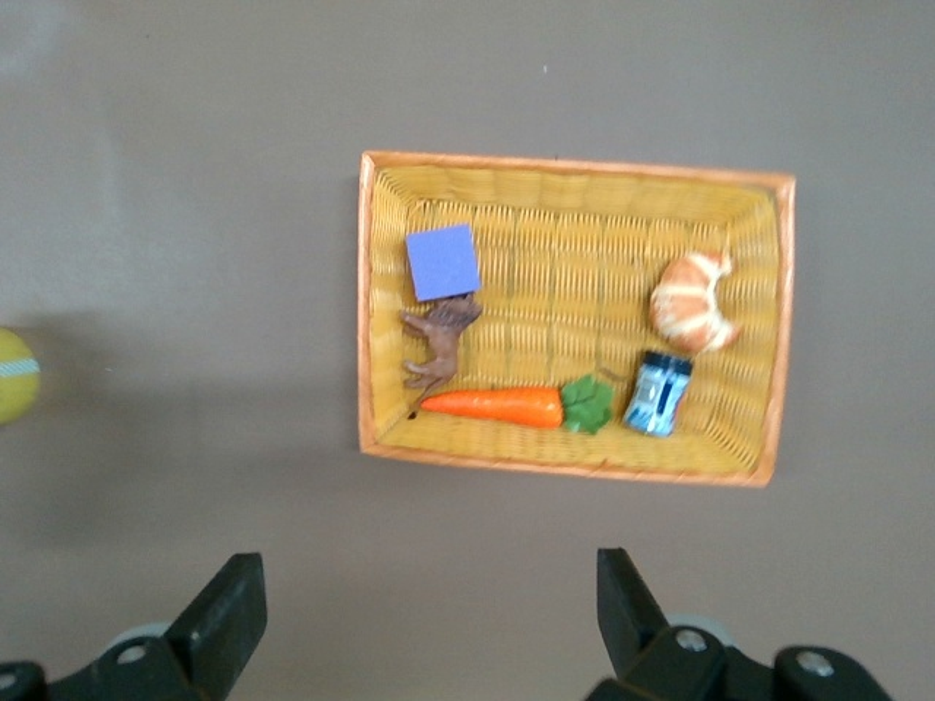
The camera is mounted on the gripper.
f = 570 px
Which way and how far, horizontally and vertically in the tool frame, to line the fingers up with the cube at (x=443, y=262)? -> Left: 11 millimetres, up: 101 millimetres
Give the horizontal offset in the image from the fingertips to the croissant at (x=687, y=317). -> Right: 217 millimetres
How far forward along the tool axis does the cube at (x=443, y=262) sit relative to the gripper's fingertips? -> 363 millimetres
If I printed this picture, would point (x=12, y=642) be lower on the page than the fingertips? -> Yes
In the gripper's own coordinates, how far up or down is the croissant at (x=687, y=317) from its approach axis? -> Up: 50 millimetres
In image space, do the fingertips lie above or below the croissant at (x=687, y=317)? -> Below
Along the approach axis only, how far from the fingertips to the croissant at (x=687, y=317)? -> 371 millimetres
